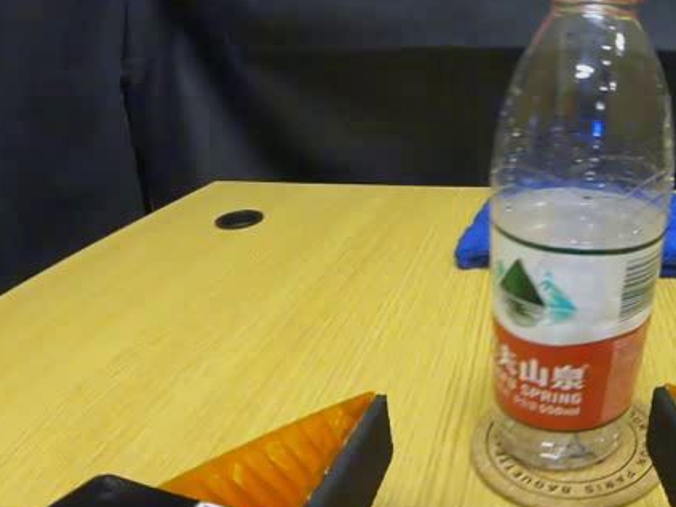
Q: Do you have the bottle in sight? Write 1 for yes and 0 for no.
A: 1
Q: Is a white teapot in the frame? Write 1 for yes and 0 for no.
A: 0
